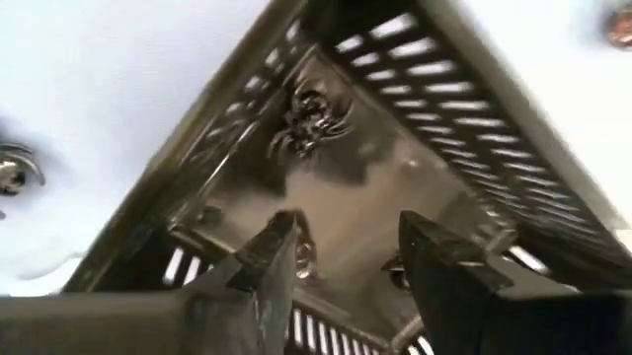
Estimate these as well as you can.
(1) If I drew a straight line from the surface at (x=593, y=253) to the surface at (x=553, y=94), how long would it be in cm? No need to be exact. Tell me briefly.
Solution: 6 cm or so.
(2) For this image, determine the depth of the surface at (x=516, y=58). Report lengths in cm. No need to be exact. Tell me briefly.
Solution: Roughly 12 cm from the viewpoint.
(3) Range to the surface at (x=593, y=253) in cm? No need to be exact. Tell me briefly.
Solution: Looks like 11 cm.
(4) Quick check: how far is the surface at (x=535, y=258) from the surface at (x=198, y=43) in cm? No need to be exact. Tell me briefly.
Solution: Roughly 15 cm.
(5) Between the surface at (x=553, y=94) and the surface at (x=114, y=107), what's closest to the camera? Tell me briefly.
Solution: The surface at (x=114, y=107) is nearer the lens.
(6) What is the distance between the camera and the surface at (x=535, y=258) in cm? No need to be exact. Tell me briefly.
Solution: I'd say 14 cm.
